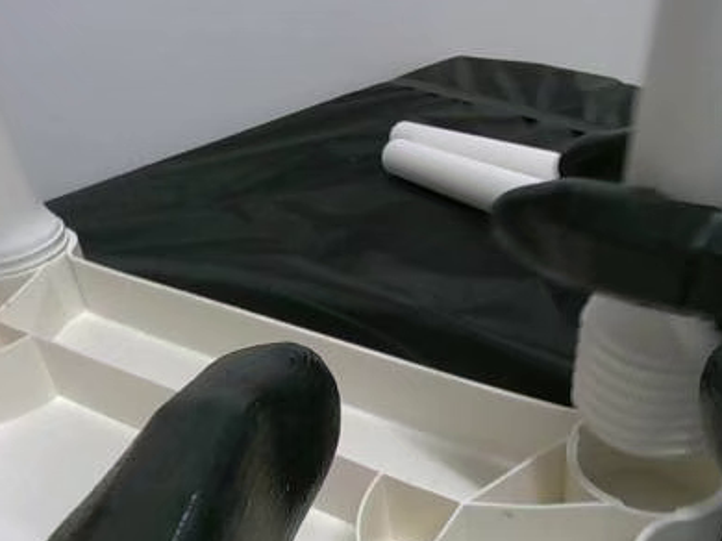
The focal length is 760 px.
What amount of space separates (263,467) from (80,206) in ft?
1.47

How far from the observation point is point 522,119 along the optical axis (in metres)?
0.57

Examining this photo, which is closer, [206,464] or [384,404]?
[206,464]

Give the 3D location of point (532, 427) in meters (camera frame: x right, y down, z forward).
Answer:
(0.059, 0.054, 0.252)

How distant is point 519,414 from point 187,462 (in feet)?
0.66

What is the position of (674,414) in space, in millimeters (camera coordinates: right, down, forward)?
(91, 42, 207)

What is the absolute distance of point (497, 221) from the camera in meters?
0.21

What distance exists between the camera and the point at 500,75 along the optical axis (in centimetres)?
66.9

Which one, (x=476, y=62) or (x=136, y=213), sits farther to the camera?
(x=476, y=62)

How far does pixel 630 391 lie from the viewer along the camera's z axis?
0.21m

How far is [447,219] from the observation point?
17.05 inches

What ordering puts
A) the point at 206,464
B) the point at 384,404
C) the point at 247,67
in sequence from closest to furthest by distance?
the point at 206,464 < the point at 384,404 < the point at 247,67

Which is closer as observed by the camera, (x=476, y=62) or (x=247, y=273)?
(x=247, y=273)

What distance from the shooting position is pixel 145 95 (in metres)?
0.55

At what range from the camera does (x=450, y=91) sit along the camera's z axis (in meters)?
0.64

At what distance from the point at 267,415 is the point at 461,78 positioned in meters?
0.62

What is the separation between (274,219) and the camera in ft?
1.48

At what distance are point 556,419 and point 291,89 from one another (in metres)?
0.45

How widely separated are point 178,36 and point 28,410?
32.5cm

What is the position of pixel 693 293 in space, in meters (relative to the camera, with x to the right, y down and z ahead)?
(0.075, 0.005, 0.161)

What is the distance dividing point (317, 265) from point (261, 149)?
0.18 meters

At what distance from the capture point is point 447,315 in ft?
1.13

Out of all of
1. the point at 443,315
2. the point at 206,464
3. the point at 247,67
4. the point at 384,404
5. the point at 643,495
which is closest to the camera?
the point at 206,464
